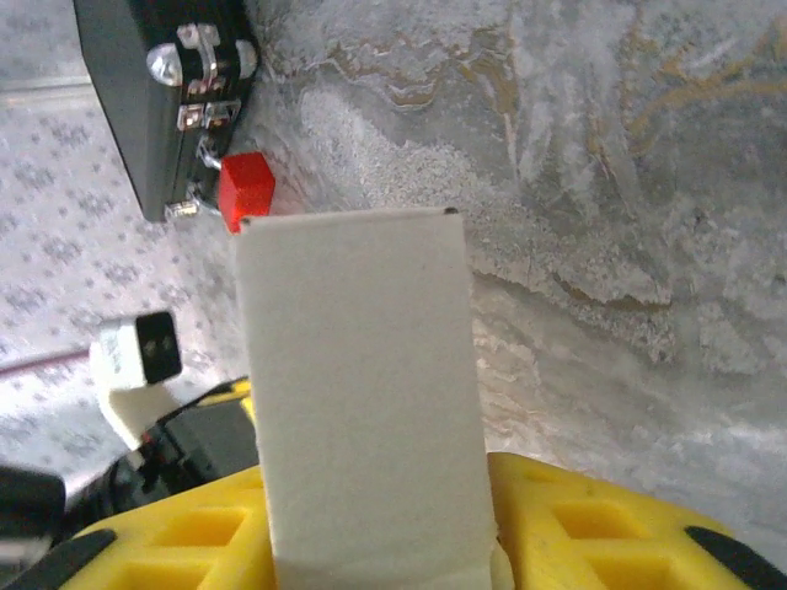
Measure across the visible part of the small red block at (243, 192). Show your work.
Real size ≈ 4.2 cm
Endpoints: (219, 192), (272, 192)
Size in pixels = 272 - 219 = 53 px
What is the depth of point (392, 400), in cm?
6.5
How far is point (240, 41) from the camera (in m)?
0.291
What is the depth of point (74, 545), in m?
0.062
